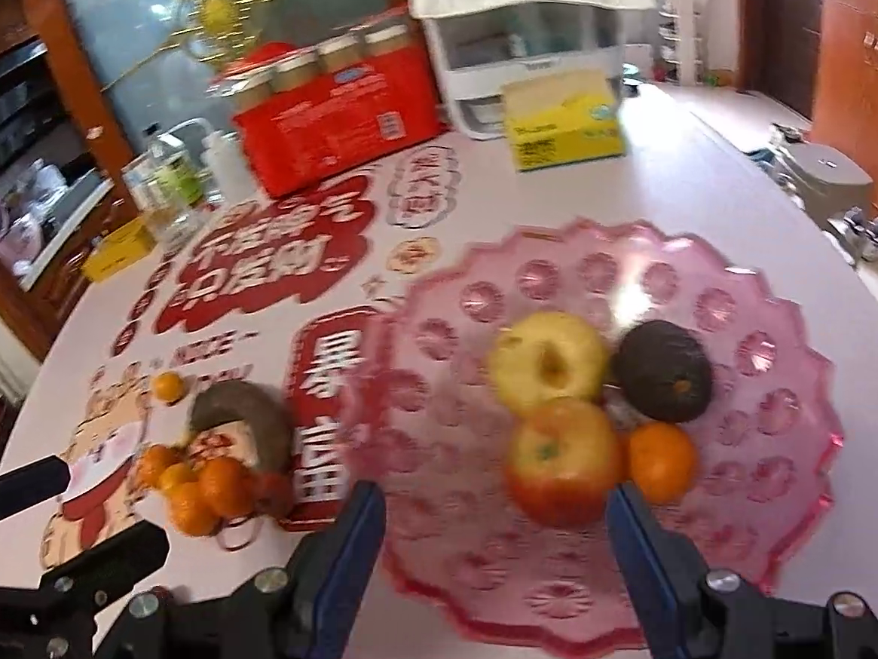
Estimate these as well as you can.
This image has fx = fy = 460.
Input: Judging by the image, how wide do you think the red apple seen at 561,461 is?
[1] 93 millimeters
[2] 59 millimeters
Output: 2
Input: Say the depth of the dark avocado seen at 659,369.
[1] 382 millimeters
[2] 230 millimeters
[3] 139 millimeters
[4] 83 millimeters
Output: 2
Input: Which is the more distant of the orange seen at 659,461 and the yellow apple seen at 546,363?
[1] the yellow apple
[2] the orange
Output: 1
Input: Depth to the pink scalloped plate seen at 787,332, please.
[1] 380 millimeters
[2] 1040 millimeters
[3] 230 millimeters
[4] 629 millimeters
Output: 3
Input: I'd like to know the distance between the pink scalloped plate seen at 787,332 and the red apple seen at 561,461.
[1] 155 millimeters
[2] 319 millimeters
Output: 1
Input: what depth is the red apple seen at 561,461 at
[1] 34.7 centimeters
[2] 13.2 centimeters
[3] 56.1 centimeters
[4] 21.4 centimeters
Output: 4
